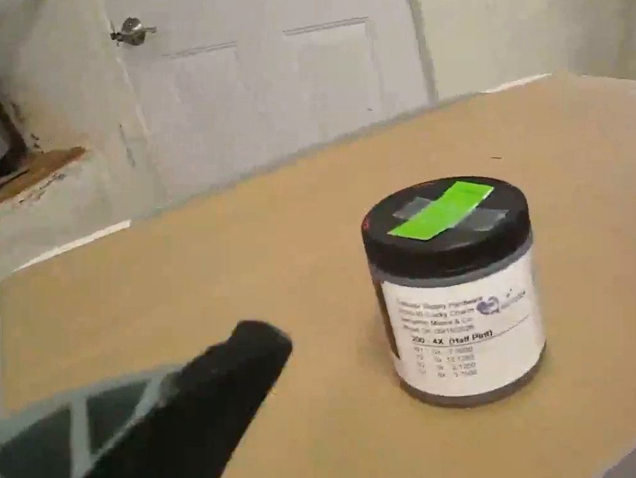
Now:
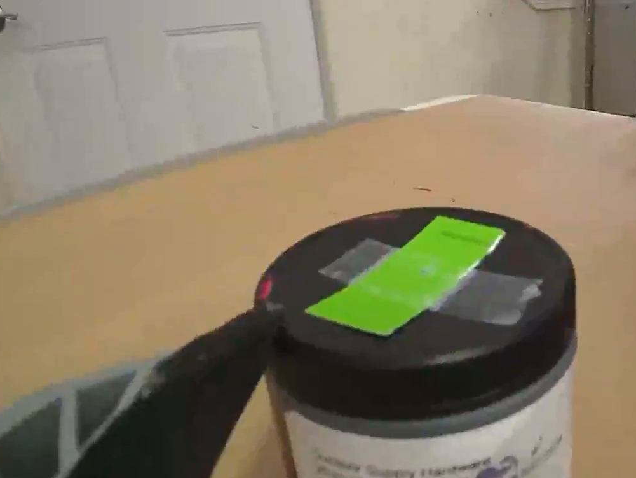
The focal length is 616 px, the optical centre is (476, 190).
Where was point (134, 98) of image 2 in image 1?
[262, 92]
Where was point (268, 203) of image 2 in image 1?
[383, 175]
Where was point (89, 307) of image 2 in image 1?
[270, 249]
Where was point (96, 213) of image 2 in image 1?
[262, 189]
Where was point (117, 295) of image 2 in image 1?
[288, 241]
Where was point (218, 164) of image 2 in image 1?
[345, 148]
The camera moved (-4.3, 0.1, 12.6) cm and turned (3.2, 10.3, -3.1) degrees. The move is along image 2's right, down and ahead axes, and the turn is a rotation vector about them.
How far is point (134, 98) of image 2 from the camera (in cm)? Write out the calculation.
In image 1: (262, 92)
Lens distortion: too large to triangulate
Estimated depth ≈ 133.1 cm
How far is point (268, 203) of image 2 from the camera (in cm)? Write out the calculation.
In image 1: (383, 175)
Lens distortion: small
With the camera's turn undone = (383, 175) rotated by (-3.2, -10.3, 3.1) degrees = (265, 201)
Shift in x = 265 - 268 = -3 px, too small to triangulate
Estimated depth ≈ 39.6 cm
